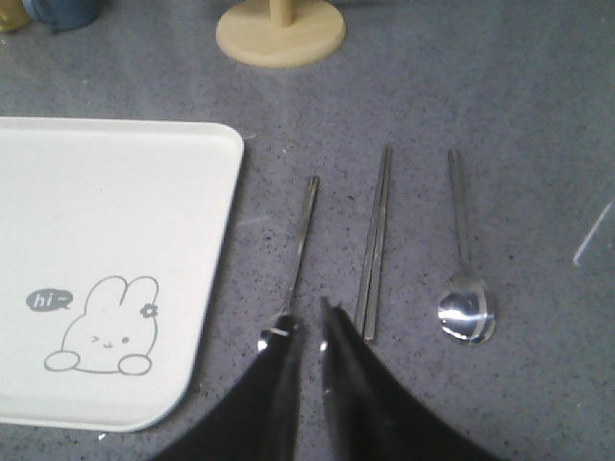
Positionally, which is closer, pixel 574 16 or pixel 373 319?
pixel 373 319

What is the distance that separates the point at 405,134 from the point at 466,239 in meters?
0.123

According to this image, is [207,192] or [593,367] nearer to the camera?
[593,367]

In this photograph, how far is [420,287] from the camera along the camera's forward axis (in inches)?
12.90

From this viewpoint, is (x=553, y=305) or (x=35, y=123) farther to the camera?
(x=35, y=123)

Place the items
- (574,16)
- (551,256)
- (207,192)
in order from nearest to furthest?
1. (551,256)
2. (207,192)
3. (574,16)

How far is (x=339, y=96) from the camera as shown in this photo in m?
0.468

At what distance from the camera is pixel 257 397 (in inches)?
3.04

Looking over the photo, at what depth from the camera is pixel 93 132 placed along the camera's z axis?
0.436 m

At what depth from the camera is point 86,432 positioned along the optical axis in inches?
10.75

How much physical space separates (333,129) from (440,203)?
12.4 cm

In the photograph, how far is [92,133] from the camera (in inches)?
17.19

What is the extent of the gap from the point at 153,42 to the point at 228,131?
20.3cm

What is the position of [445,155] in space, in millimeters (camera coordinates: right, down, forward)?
(122, -56, 411)

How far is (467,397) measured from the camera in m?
0.281

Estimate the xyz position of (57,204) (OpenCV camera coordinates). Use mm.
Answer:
(-199, -12, 383)

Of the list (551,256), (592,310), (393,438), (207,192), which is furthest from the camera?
(207,192)

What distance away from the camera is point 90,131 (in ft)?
1.432

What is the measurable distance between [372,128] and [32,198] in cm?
29.5

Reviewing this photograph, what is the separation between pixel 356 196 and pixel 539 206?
0.141m

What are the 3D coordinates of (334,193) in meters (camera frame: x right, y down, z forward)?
(0.025, -0.021, 0.386)

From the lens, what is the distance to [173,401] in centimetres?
27.2

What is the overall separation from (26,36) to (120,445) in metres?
0.501
